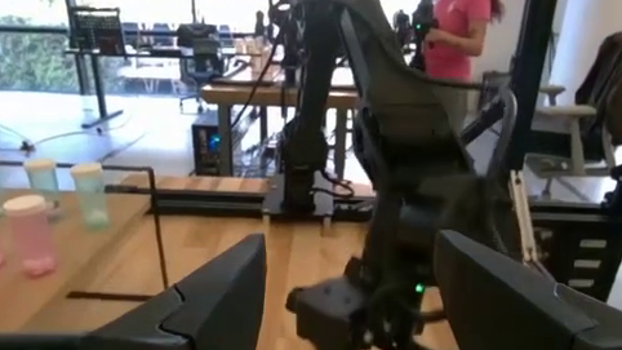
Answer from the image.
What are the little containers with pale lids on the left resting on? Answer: The containers are standing on a wooden surface.
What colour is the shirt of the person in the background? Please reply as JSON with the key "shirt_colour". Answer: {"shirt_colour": "pink"}
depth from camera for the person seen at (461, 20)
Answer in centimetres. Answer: 190.0 centimetres
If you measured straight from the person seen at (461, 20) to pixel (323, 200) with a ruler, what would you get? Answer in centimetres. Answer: 151.0 centimetres
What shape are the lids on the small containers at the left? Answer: Round, like short discs
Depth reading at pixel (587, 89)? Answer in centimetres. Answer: 220.8 centimetres
